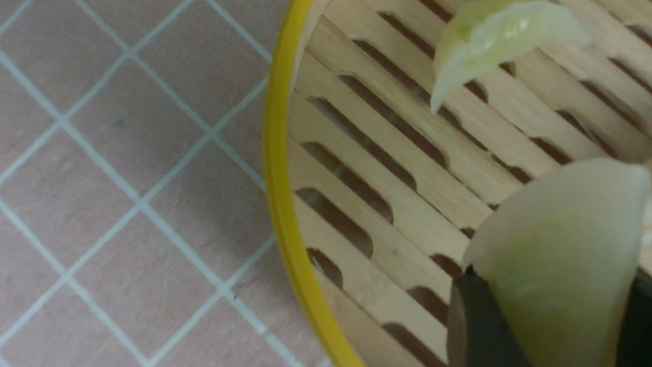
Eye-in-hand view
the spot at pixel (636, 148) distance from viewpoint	19.6 centimeters
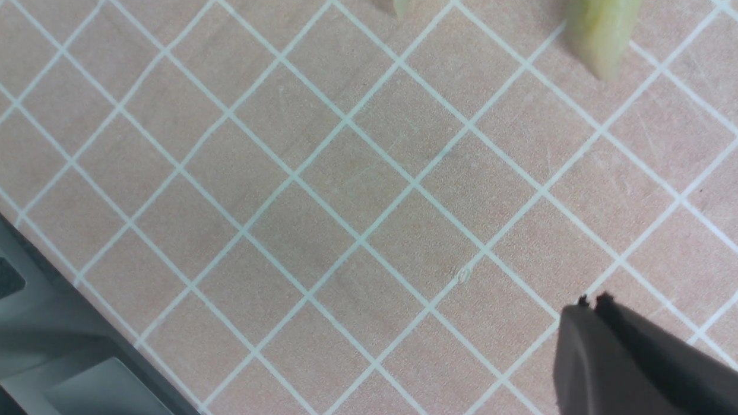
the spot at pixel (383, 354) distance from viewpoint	26.7 centimeters
